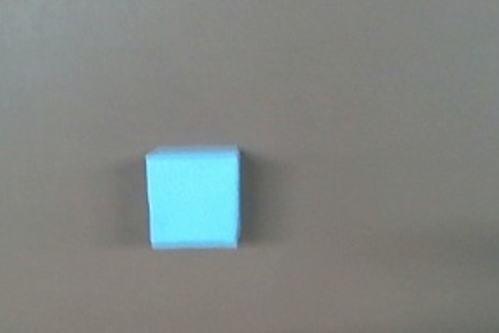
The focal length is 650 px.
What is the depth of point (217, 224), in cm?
44.0
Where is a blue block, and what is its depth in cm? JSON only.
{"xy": [192, 182], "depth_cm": 43.5}
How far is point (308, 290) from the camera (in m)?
0.500
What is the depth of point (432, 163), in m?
0.468
